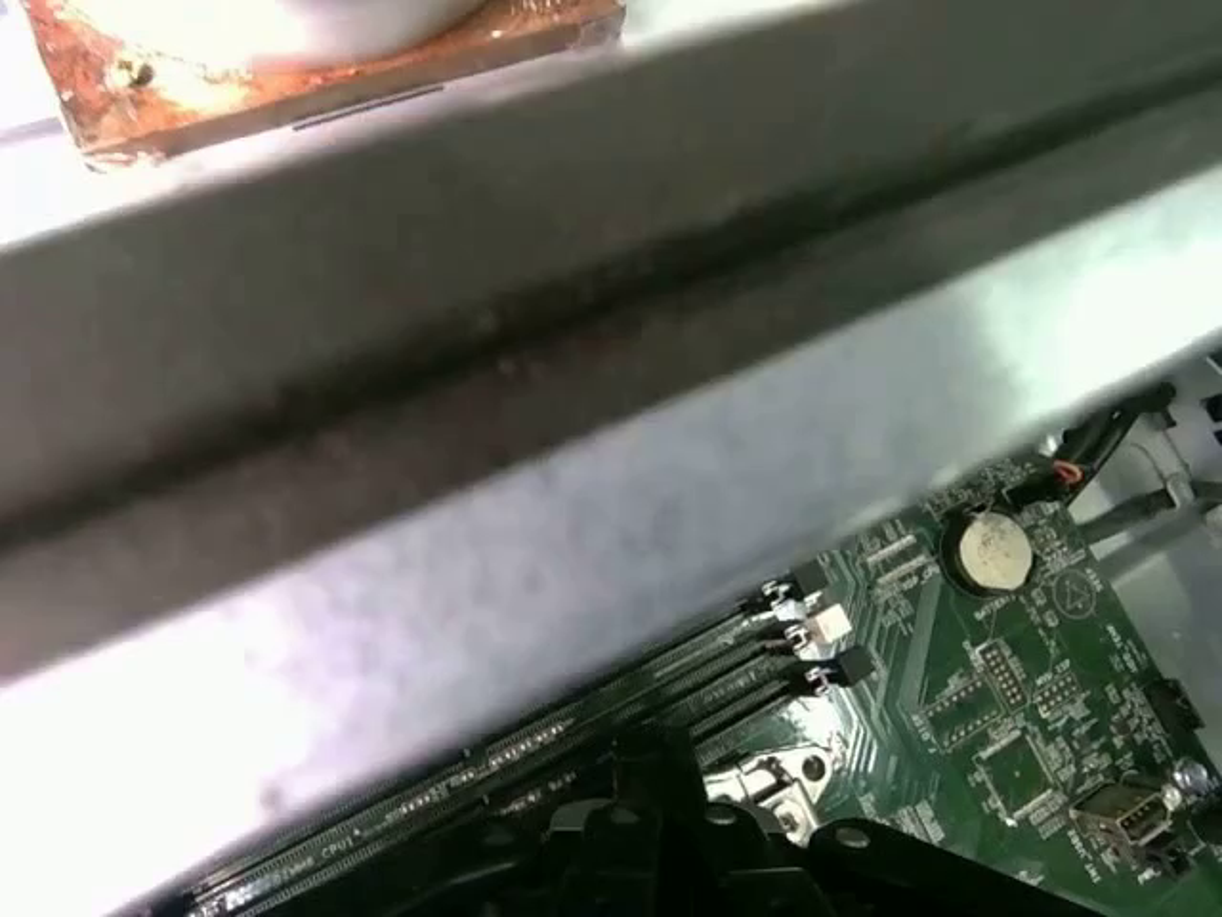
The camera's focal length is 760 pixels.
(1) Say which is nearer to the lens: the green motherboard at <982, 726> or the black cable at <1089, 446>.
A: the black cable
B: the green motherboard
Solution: B
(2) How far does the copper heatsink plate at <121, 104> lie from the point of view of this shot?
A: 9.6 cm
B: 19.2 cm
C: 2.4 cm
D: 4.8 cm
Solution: B
